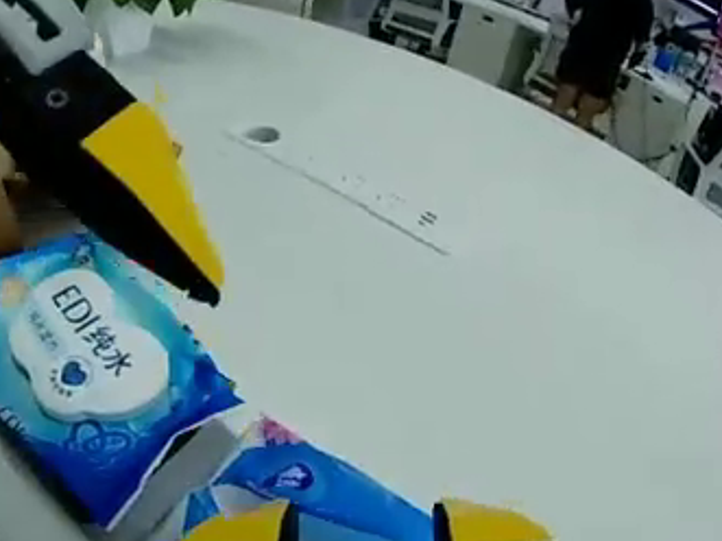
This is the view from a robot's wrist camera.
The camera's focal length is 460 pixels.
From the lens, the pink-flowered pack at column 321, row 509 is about 15.8 cm away.
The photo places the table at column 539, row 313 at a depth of 36.0 cm.
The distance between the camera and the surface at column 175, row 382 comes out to 21.1 cm.
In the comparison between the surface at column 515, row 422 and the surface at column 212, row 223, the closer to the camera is the surface at column 515, row 422.
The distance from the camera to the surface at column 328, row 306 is 31.9 cm.
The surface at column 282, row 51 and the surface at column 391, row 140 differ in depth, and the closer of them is the surface at column 391, row 140.
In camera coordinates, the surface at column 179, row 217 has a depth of 9.6 cm.
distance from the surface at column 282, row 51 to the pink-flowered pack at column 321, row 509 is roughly 81.4 cm
